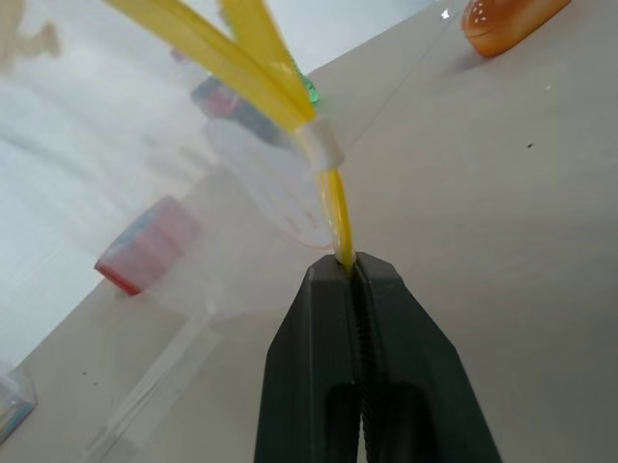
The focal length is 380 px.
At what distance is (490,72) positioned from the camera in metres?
0.267

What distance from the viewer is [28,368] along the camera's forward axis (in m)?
0.440

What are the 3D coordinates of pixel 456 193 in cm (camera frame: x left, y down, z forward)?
(-7.2, -2.0, 18.8)

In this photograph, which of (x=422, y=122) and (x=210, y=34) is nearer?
(x=210, y=34)

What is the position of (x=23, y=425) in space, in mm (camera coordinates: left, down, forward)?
(247, 166, 323)

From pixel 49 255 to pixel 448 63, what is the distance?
652mm

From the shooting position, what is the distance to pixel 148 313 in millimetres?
338

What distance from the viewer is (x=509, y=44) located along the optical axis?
0.266 m

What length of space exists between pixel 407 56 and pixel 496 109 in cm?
24.8

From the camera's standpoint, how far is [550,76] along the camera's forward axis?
21.3 cm

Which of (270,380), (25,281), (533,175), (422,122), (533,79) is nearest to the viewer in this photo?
(270,380)

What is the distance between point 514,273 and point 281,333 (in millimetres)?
99

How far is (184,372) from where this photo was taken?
221 millimetres

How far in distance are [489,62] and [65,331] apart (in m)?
0.536

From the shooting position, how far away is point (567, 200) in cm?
14.3

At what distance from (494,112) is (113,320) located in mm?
386

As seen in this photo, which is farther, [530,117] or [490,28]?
[490,28]

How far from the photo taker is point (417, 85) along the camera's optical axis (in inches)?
13.48

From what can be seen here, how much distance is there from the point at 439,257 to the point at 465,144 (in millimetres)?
88

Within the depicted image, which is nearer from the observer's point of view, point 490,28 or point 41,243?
point 490,28

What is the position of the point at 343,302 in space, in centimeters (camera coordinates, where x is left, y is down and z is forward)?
(-0.6, 1.3, 7.3)

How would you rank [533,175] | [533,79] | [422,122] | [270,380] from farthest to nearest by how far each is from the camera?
[422,122], [533,79], [533,175], [270,380]

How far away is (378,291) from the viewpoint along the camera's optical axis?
0.073m
